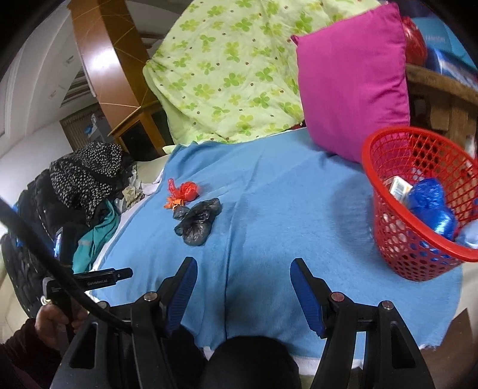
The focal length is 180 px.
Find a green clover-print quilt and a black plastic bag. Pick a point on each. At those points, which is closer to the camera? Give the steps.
Green clover-print quilt: at (221, 73), depth ≈ 86.2 cm
Black plastic bag: at (194, 227), depth ≈ 36.2 cm
Compare the depths: 36.2 < 86.2
Answer: black plastic bag
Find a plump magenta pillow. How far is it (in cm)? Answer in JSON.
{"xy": [352, 84], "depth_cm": 23.4}
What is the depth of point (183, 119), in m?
1.085
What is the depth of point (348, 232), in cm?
26.0
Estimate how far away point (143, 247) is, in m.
0.461
